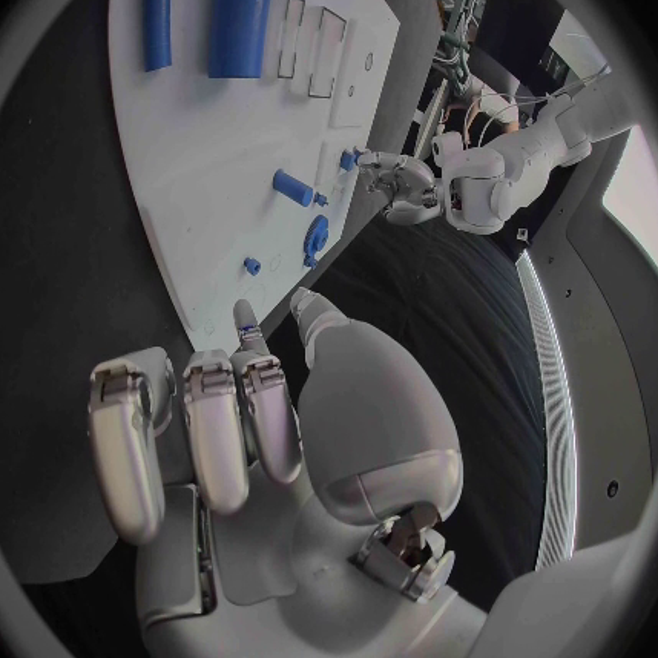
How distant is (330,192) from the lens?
12.19 inches

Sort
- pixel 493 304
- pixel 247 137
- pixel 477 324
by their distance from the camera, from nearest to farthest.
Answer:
pixel 247 137, pixel 477 324, pixel 493 304

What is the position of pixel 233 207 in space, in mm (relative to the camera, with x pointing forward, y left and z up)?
(143, 75, 78)

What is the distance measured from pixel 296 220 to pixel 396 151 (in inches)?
19.85

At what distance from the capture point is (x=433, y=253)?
55.42 inches

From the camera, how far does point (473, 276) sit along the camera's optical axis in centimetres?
153.0

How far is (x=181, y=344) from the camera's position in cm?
18.4

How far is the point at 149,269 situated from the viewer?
11.6 cm

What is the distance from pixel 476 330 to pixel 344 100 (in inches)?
53.68

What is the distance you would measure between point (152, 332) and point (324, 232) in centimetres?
27.9

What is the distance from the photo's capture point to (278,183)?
0.165m

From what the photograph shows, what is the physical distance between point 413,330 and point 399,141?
2.129 ft

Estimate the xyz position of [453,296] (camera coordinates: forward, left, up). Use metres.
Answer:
(1.233, -0.823, 0.169)

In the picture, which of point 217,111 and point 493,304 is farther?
point 493,304

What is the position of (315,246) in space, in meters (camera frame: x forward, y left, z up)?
(0.334, 0.022, 0.111)

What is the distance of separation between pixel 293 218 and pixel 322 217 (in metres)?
0.090

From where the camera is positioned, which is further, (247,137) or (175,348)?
(175,348)

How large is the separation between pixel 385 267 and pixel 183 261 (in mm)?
1070

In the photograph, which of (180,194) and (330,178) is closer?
(180,194)

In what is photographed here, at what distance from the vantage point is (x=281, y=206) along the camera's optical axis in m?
0.200

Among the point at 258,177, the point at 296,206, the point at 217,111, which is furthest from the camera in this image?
the point at 296,206

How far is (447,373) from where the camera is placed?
898mm

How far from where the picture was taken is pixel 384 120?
34.9 centimetres
